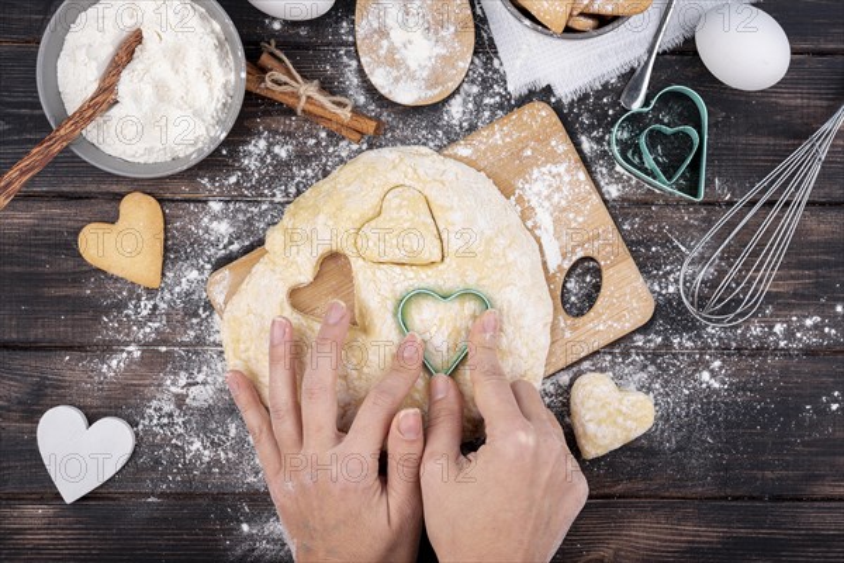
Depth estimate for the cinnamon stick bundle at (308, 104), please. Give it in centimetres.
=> 69.9 cm
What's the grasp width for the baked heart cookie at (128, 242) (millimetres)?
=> 51 mm
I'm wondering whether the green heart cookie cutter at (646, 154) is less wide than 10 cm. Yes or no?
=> Yes
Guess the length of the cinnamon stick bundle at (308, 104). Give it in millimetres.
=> 89 mm
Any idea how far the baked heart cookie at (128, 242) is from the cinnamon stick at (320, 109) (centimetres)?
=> 14.3 cm
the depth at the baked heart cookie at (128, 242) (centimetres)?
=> 71.7 cm
